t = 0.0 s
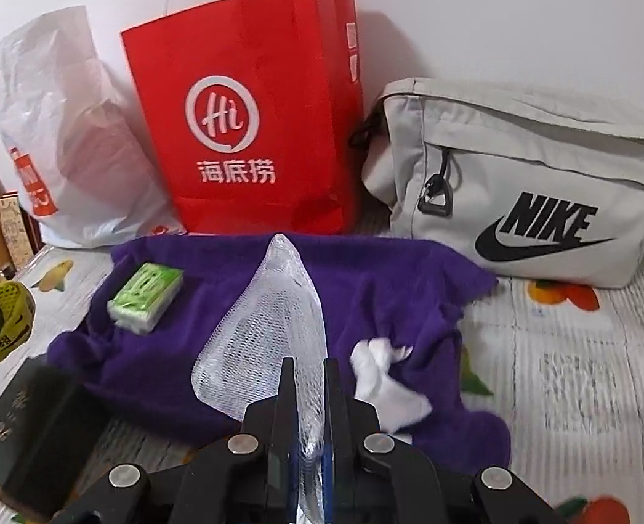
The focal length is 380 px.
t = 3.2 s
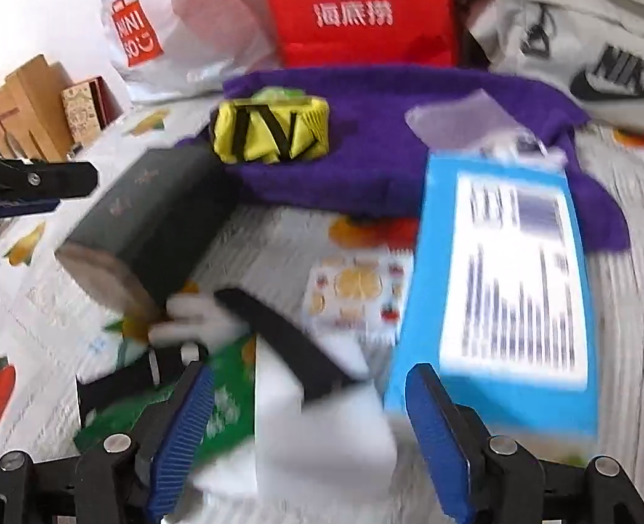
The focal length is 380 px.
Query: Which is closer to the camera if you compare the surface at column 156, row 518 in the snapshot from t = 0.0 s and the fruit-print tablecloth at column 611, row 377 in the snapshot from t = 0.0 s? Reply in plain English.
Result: It looks like the surface at column 156, row 518 in the snapshot from t = 0.0 s is nearer.
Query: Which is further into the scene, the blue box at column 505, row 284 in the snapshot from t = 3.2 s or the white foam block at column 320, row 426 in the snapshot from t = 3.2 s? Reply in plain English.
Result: The blue box is further.
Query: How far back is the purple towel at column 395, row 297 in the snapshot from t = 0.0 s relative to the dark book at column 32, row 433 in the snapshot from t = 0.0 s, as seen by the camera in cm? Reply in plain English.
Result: It's 14.9 centimeters farther away.
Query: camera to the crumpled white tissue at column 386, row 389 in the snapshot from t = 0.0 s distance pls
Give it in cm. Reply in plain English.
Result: Looks like 24.2 centimeters.
